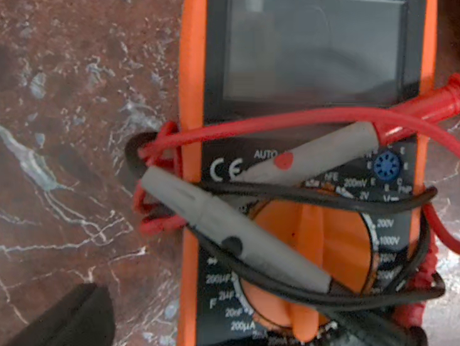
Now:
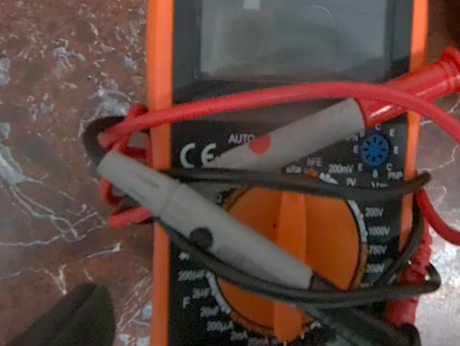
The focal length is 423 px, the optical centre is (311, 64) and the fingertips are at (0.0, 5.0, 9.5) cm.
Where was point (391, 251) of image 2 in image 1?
[400, 260]
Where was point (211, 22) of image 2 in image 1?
[239, 49]
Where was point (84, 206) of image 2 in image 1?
[112, 212]
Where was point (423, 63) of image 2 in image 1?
[432, 87]
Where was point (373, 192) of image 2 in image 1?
[384, 205]
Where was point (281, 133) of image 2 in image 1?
[302, 150]
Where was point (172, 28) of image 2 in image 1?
[204, 54]
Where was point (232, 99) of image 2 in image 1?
[259, 120]
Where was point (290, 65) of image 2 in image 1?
[309, 88]
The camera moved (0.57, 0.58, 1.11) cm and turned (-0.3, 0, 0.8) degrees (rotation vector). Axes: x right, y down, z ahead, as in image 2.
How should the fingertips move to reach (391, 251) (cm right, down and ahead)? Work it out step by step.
Match in image 1: (400, 260)
Lens distortion: small
Without the rotation = (400, 260) rotated by (0.3, 0, -0.8) degrees = (402, 256)
Shift in x = 402 - 391 = 11 px
Pixels from centre = 402 - 311 = 91 px
Depth = (focal length * move right - pixels from centre * move ahead) / shift = (423 * 0.57 - 91 * 1.11) / 11 = (241.11 - 101.01) / 11 = 140.1 / 11 = 12.7 cm
Right of the camera: about 2.4 cm
Down from the camera: about 5.3 cm
Offset = (right, down, depth) - fingertips = (2.4, 5.3, 12.7) - (0.0, 5.0, 9.5) = (2.4, 0.3, 3.2) cm
If I closed now, would that point be between the fingertips? no
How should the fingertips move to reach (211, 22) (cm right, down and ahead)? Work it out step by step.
Match in image 1: (239, 49)
Lens distortion: small
Without the rotation = (239, 49) rotated by (0.3, 0, -0.8) degrees = (239, 48)
Shift in x = 239 - 211 = 28 px
Pixels from centre = 239 - 311 = -72 px
Depth = (focal length * move right - pixels from centre * move ahead) / shift = (423 * 0.57 - (-72) * 1.11) / 28 = (241.11 - (-79.92)) / 28 = 321.03 / 28 = 11.5 cm
Right of the camera = (x - centre x) * depth / focal length = (211 - 311) * 11.5 / 423 = -2.7 cm
Down from the camera = (y - centre y) * depth / focal length = (22 - 64) * 11.5 / 423 = -1.1 cm
Offset = (right, down, depth) - fingertips = (-2.7, -1.1, 11.5) - (0.0, 5.0, 9.5) = (-2.7, -6.1, 2.0) cm
If I closed now, would that point be between the fingertips? no
